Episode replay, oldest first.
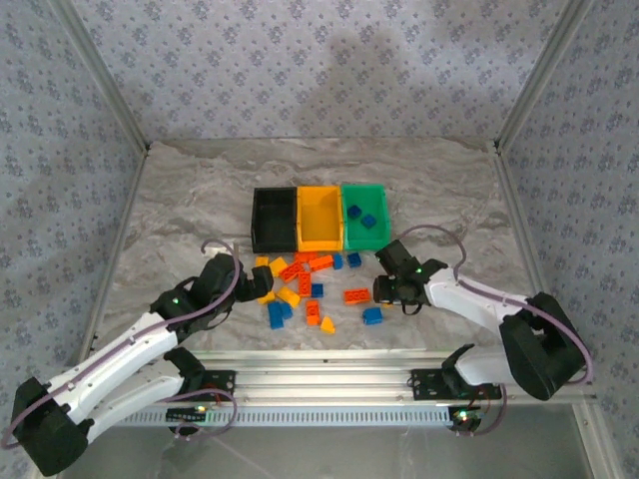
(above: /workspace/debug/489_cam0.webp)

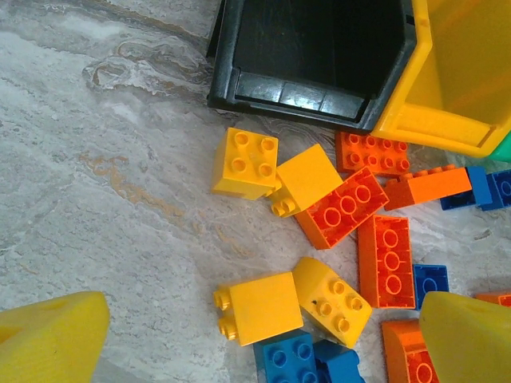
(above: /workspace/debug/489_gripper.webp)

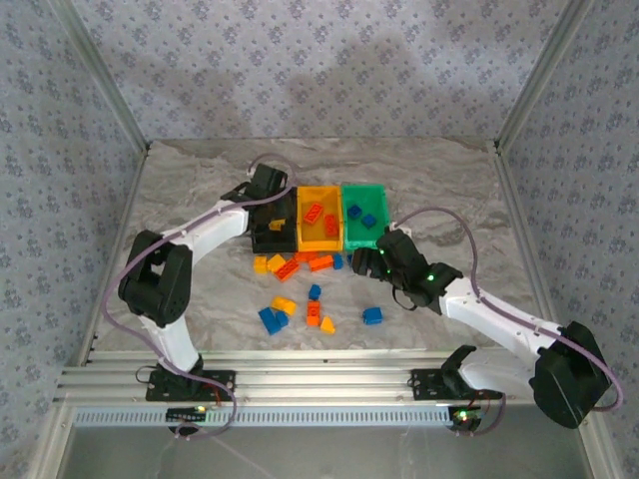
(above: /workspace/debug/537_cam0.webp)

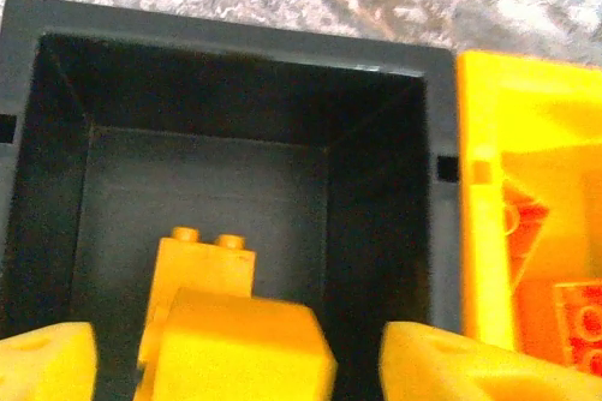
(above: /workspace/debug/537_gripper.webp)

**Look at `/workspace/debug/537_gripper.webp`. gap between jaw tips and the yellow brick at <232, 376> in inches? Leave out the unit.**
0.7

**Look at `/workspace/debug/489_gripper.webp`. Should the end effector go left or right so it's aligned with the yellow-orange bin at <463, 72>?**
right

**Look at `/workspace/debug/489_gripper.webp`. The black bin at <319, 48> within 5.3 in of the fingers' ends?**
no

